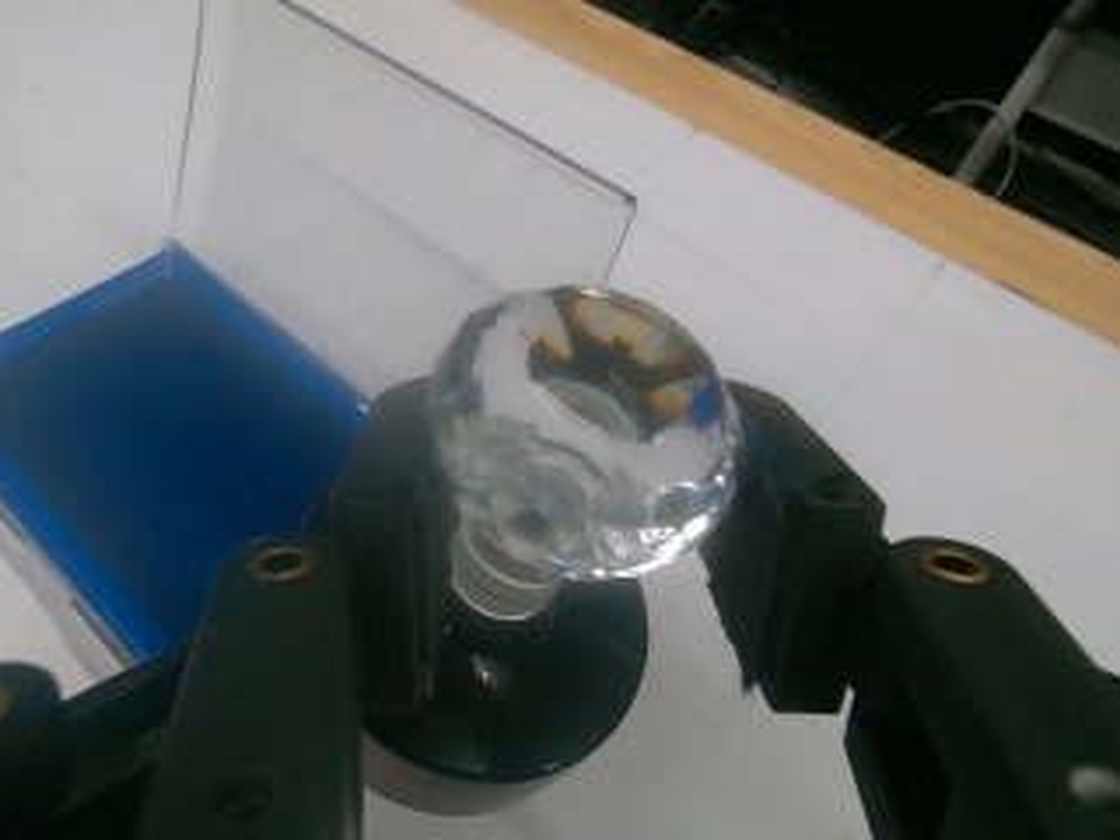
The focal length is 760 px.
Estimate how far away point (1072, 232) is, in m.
1.489
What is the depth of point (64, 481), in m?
0.187
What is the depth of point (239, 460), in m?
0.196
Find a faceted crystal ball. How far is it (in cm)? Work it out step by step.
Position in the image: (579, 404)
Edges: (442, 457), (732, 410)
Size in the image = sqrt((732 - 442)^2 + (457 - 410)^2) = 294 px
Physical size ≈ 3.3 cm
Distance = focal length * physical size / size in the image = 760 * 3.3 / 294 = 8.5 cm
